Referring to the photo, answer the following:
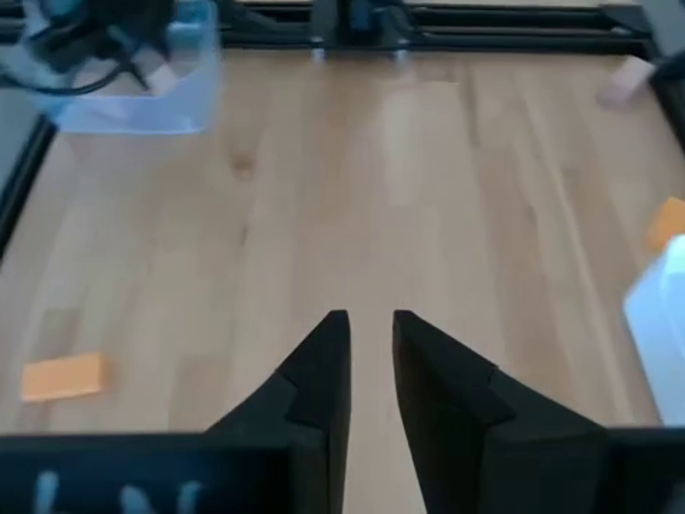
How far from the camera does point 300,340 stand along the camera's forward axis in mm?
406

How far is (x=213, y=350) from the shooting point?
399 mm

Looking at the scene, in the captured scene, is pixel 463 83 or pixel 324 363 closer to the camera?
pixel 324 363

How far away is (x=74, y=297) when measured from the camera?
0.420m

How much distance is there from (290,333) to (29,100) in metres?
0.442

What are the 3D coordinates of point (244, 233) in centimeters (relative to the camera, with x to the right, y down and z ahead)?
(-9.7, -2.3, 46.0)

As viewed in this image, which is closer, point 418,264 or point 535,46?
point 418,264

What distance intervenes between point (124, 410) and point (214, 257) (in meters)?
0.154

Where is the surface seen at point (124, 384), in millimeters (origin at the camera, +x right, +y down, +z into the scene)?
(-182, 107, 382)

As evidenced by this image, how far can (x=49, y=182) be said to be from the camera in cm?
48.8

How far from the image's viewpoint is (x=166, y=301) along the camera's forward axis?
0.421m

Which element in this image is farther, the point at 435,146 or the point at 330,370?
the point at 435,146

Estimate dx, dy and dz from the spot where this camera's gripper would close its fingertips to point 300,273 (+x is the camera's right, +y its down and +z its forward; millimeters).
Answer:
(-48, -3, 329)

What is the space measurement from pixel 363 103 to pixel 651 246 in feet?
1.132

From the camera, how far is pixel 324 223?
0.469 meters

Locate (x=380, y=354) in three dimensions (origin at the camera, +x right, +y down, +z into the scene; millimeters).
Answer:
(32, 84, 401)

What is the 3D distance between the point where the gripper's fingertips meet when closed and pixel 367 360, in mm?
297

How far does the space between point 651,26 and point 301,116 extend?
0.495 meters

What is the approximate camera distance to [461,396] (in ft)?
0.223

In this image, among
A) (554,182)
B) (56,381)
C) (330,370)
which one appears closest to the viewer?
(330,370)

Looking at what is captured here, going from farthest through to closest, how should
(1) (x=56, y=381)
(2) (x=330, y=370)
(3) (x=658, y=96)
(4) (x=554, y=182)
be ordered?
1. (3) (x=658, y=96)
2. (4) (x=554, y=182)
3. (1) (x=56, y=381)
4. (2) (x=330, y=370)

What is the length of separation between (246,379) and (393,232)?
0.199 metres

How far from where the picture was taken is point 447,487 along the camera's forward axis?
0.076 metres

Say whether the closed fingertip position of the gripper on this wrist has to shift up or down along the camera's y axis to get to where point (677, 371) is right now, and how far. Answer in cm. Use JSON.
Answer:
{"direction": "down", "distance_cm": 7.0}

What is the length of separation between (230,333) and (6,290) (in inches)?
8.64

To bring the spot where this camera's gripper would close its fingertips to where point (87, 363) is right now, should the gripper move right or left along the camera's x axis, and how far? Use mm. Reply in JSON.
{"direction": "left", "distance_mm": 219}

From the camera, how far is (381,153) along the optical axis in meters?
0.517
